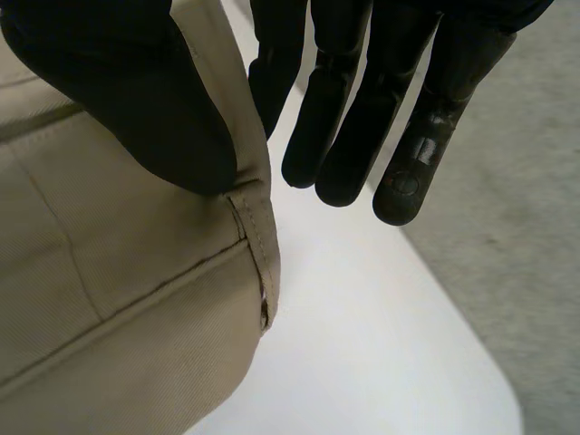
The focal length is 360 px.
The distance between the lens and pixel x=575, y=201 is 19 inches.
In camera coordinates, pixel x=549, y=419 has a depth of 22 inches.
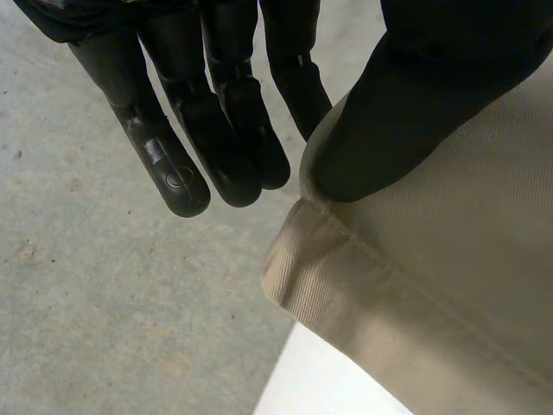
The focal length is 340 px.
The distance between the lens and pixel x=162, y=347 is 20 inches.
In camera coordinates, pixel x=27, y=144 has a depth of 19 inches.
